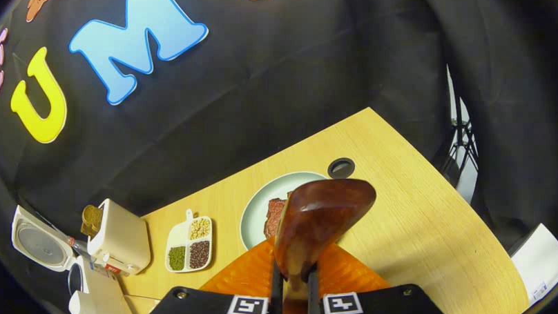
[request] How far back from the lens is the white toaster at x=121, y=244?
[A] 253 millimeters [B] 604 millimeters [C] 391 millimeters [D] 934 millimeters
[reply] [C]
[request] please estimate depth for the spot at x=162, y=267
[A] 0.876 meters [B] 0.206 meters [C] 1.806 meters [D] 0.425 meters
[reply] [D]
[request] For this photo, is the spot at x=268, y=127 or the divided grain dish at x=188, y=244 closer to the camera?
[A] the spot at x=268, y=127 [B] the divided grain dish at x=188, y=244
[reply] [B]
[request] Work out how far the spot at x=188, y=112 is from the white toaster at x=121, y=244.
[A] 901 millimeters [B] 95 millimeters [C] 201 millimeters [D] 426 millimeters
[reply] [D]
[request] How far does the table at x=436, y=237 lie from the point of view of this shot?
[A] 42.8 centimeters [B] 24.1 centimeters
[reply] [B]
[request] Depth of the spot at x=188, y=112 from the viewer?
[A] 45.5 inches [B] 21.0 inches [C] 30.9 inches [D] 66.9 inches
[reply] [B]
